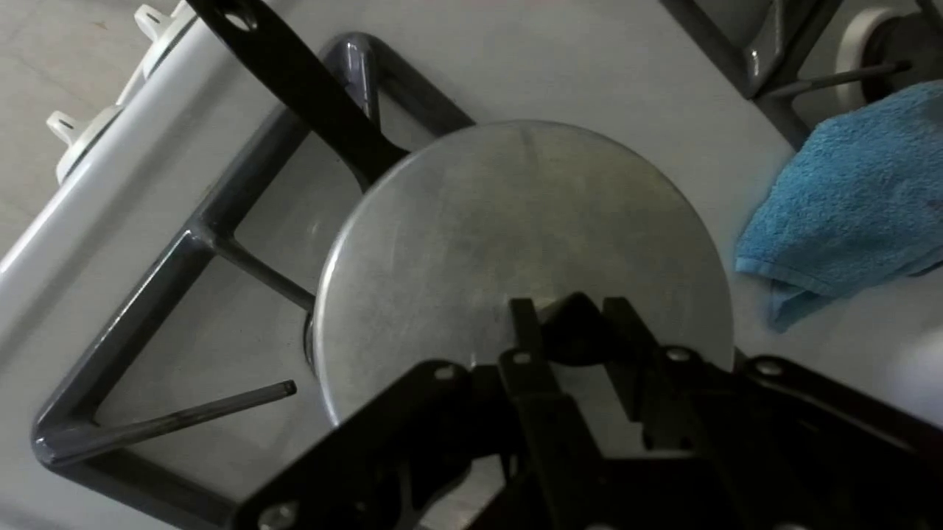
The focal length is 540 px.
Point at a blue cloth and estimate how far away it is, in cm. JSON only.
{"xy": [848, 199], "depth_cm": 35.3}
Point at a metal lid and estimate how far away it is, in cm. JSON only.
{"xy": [516, 220], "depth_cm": 18.1}
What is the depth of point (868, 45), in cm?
42.0
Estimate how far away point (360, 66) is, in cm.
26.5
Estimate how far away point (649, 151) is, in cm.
34.8
